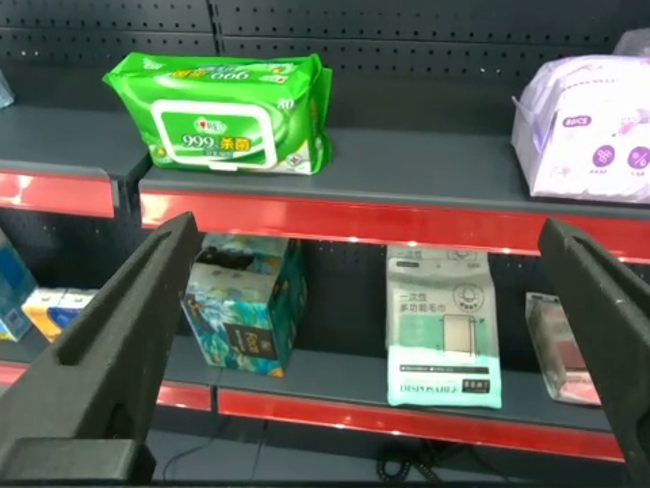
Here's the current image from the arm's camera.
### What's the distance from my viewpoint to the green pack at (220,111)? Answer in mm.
402 mm

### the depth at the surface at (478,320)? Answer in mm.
689 mm

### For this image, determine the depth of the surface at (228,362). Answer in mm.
710 mm

